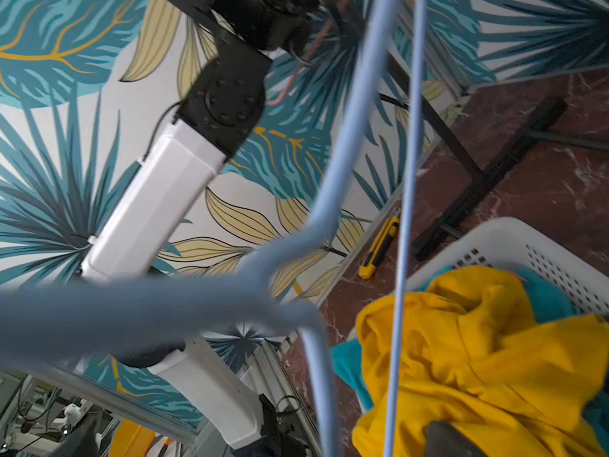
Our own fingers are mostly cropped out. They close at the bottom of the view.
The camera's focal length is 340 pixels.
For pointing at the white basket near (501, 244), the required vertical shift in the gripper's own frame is down.
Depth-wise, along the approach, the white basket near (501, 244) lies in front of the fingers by 30.8 cm.
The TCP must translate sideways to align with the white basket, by 28.9 cm to the right.
